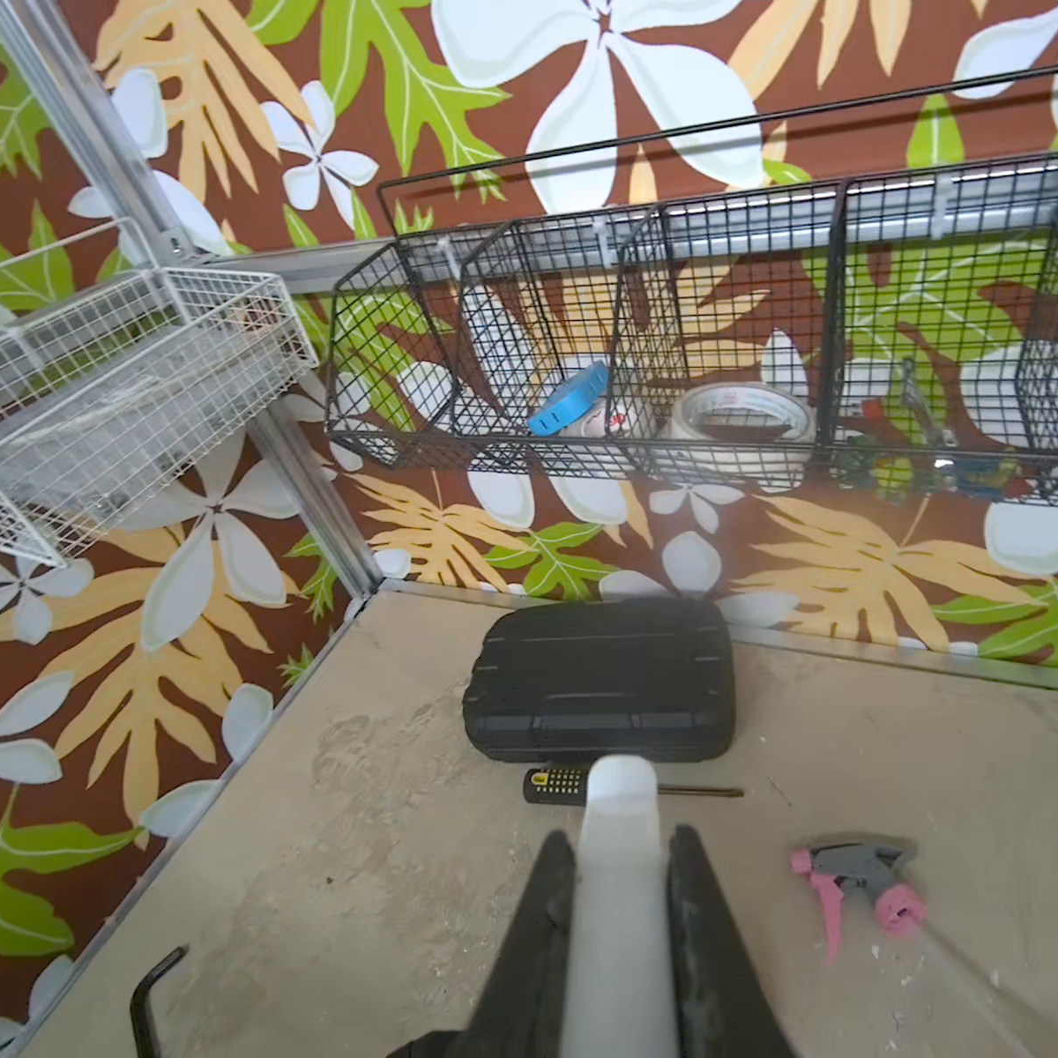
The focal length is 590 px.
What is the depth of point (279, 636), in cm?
73.9
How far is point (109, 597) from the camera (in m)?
0.56
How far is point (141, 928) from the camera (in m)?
0.53
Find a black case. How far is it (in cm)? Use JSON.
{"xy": [592, 677], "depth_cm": 53.9}
